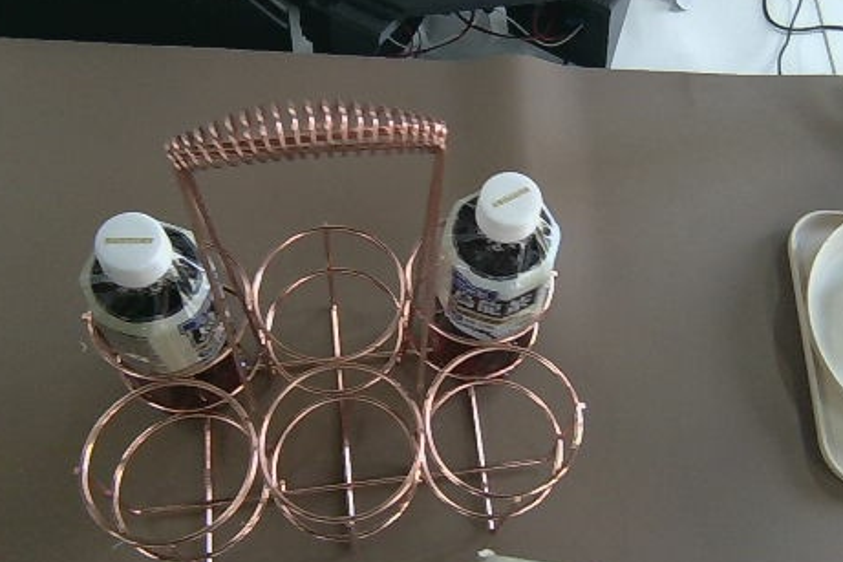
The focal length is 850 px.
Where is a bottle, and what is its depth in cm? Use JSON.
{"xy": [147, 282], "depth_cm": 37.7}
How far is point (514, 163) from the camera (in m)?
0.667
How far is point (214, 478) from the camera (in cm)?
54.2
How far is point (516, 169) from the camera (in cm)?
66.5
